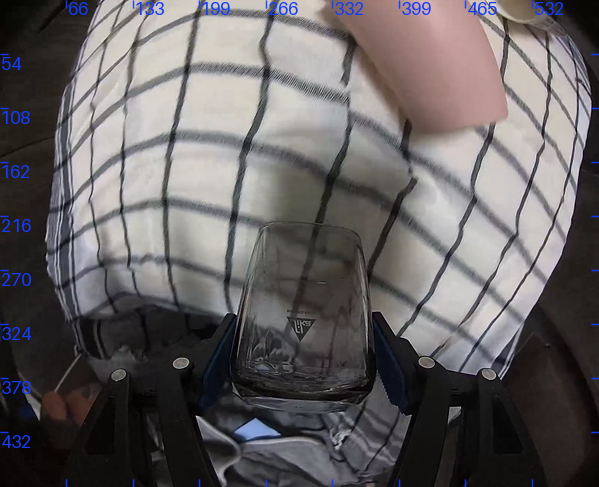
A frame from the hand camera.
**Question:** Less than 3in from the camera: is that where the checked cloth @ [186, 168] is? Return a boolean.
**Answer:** False

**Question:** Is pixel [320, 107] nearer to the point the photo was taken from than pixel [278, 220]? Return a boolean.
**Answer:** True

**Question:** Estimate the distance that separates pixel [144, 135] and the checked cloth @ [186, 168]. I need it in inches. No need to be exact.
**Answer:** About 2in.

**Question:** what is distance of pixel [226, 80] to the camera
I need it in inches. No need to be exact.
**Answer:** About 4in.

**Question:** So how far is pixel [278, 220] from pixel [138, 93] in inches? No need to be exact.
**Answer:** About 6in.

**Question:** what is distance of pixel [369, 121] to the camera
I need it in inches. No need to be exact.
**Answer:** About 5in.

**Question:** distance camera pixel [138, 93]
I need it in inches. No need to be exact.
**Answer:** About 4in.

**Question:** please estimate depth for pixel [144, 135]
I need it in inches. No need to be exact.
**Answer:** About 5in.

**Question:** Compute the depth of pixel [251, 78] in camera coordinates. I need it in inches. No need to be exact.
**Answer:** About 4in.

